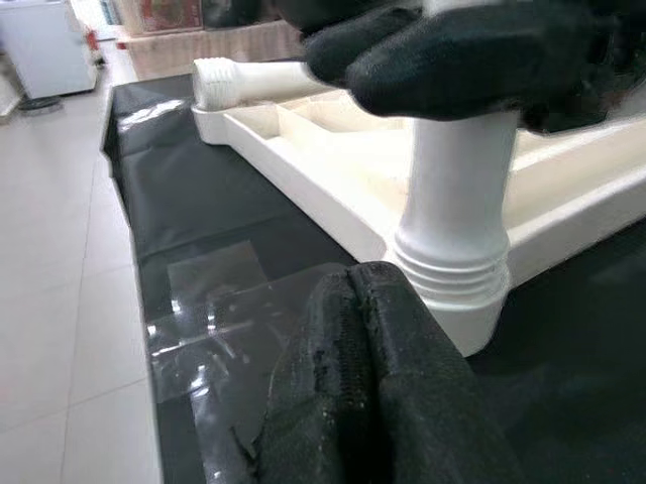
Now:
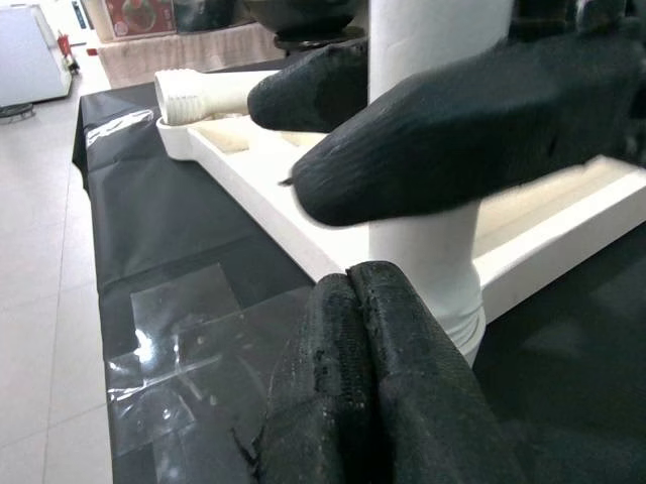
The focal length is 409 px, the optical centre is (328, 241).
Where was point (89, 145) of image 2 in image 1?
[121, 132]
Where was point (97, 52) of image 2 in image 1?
[126, 46]
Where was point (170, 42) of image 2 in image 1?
[196, 38]
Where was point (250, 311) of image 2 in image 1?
[279, 283]
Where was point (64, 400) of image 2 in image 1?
[85, 381]
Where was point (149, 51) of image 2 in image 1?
[177, 46]
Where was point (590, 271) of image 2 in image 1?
[607, 257]
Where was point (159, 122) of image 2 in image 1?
[196, 108]
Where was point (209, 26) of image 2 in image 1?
[235, 23]
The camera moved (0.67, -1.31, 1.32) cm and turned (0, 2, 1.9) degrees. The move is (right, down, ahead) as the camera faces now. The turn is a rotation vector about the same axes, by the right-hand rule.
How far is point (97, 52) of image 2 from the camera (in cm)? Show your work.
In image 1: (126, 46)
Lens distortion: small
Without the rotation = (126, 46) rotated by (0, -2, -1.9) degrees = (101, 50)
Shift in x = 101 − 97 = 4 px, too small to triangulate
Depth by eye ≈ 104.8 cm
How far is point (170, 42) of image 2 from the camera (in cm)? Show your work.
In image 1: (196, 38)
Lens distortion: small
Without the rotation = (196, 38) rotated by (0, -2, -1.9) degrees = (173, 40)
Shift in x = 173 − 170 = 3 px, too small to triangulate
Depth by eye ≈ 109.7 cm
